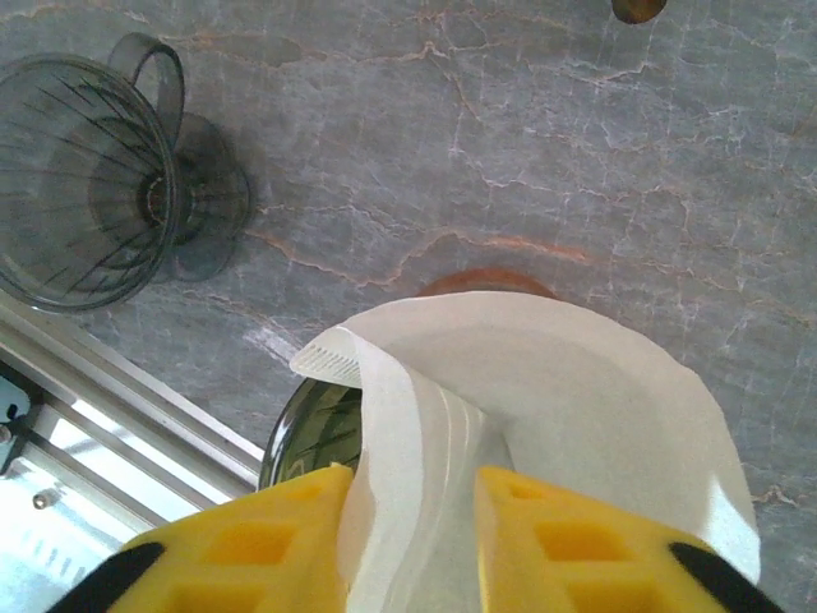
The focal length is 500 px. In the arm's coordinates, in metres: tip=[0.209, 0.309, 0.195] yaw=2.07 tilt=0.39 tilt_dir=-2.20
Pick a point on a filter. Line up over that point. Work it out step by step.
Filter: pixel (536, 383)
Where the gripper would land: (415, 490)
Offset right in the picture ≈ 0.025 m
Offset up in the picture ≈ 0.010 m
Picture right, in the arm's axes = (cos(yaw), sin(yaw)) = (cos(2.07), sin(2.07)) = (-0.479, 0.878)
Picture up, in the arm's axes = (-sin(yaw), cos(yaw)) = (-0.878, -0.479)
Move = offset right × picture right + offset up × picture up = 0.025 × (-0.479, 0.878) + 0.010 × (-0.878, -0.479) = (-0.021, 0.017) m
Goal = tip + move = (0.209, 0.309) + (-0.021, 0.017) = (0.188, 0.326) m
Distance to move = √((-0.021)² + 0.017²) = 0.027 m
Lined up already (within 0.02 m)? 0.027 ≥ 0.02, so no
